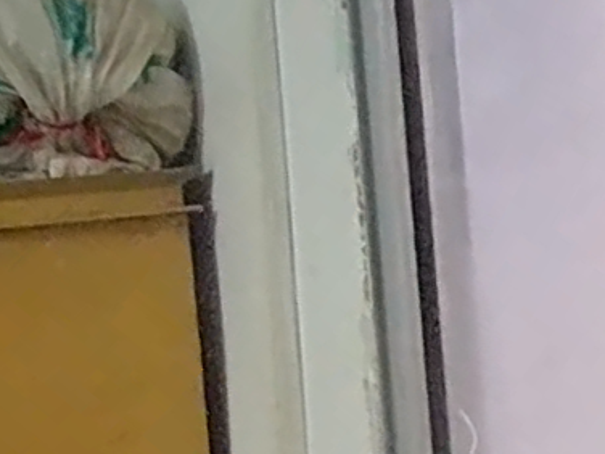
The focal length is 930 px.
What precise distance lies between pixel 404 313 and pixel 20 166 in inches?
22.69

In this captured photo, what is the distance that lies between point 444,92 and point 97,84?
19.52 inches

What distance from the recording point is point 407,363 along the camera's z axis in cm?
54.0

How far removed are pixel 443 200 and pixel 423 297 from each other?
0.057 m

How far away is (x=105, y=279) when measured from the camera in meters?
0.966

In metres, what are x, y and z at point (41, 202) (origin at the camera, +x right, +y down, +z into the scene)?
(-0.261, -0.025, 0.924)

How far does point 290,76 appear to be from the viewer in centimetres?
68.1

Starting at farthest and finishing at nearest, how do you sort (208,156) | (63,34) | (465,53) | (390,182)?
(208,156) > (63,34) > (465,53) > (390,182)

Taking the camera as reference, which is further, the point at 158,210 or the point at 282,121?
the point at 158,210

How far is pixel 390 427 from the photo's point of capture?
56.0 centimetres

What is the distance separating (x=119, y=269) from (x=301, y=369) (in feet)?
1.106

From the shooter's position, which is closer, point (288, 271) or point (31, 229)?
point (288, 271)

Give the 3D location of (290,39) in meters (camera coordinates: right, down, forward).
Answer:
(-0.009, -0.135, 0.678)

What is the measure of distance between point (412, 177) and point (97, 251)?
516 mm

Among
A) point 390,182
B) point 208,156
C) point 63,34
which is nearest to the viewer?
point 390,182

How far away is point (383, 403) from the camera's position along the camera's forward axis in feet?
1.841

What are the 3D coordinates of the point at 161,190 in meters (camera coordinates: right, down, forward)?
(-0.146, -0.038, 0.968)

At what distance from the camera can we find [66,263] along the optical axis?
94.9cm

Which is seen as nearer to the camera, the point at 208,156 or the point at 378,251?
the point at 378,251

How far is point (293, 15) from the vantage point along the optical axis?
2.210 ft

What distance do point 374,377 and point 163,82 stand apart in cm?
51.7

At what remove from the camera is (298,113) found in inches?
26.66

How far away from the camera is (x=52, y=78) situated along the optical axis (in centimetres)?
89.0
